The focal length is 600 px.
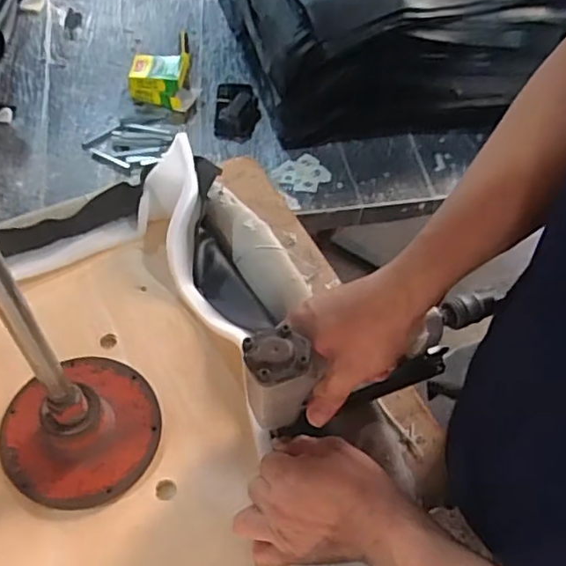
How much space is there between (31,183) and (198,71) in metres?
0.466

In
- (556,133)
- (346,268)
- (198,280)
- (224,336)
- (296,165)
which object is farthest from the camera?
(346,268)

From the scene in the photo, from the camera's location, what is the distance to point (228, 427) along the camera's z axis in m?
0.557

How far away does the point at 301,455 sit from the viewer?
49.2cm

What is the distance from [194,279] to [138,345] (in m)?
0.098

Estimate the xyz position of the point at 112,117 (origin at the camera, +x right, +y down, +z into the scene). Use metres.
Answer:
(-0.370, -0.354, 1.294)

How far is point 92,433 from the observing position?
1.668ft

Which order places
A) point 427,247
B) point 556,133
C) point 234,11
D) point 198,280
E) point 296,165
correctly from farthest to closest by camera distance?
point 234,11 → point 296,165 → point 198,280 → point 427,247 → point 556,133

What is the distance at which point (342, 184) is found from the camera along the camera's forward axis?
4.004ft

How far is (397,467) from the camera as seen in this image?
526mm

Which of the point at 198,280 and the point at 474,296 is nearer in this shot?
the point at 474,296

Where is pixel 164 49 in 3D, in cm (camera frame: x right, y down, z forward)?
(-29.4, -56.8, 148.7)

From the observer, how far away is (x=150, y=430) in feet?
1.781

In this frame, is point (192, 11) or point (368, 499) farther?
point (192, 11)

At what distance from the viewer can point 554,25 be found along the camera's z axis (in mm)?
1172

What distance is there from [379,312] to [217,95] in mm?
1045

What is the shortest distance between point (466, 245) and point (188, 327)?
11.88 inches

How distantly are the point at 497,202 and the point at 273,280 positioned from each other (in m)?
0.290

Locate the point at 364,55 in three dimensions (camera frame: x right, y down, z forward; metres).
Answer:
(0.144, -0.406, 1.107)

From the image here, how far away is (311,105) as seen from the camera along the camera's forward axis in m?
1.150

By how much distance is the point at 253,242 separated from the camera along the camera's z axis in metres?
0.664

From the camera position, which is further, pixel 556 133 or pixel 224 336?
pixel 224 336

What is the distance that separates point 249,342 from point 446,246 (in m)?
0.159
